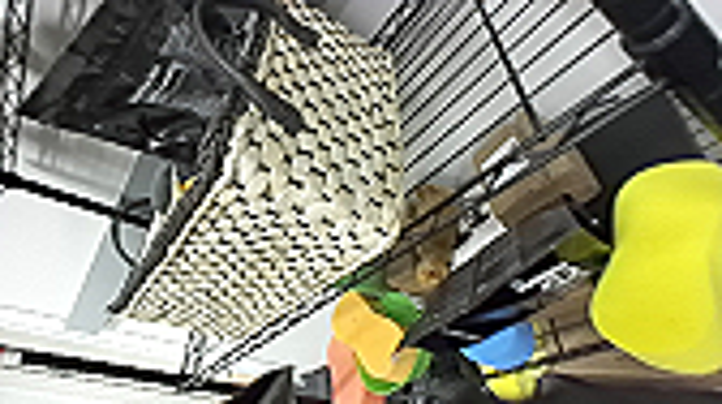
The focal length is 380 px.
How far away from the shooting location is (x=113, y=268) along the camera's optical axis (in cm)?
100.9

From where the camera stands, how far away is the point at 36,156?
799 mm

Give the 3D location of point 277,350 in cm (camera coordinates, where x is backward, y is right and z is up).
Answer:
(-105.1, -20.7, -40.7)

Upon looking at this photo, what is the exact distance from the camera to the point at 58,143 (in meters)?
0.769

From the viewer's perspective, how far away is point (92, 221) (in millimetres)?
949

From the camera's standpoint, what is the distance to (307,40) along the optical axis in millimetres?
377

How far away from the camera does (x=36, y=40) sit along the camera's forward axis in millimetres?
597

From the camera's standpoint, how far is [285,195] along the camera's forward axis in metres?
0.320

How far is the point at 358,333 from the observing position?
76.9cm

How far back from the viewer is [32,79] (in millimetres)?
650

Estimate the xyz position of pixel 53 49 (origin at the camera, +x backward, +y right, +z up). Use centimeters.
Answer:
(-60.8, -48.6, 25.5)
